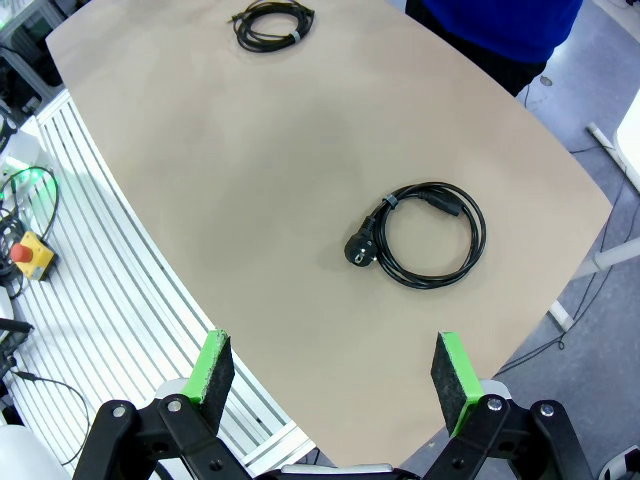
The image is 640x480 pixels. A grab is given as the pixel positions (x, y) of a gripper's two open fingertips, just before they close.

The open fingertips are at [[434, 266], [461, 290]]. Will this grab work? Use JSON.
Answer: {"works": true}

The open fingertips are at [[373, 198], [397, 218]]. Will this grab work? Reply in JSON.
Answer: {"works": true}

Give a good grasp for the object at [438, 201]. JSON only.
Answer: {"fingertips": [[376, 197], [398, 216]]}

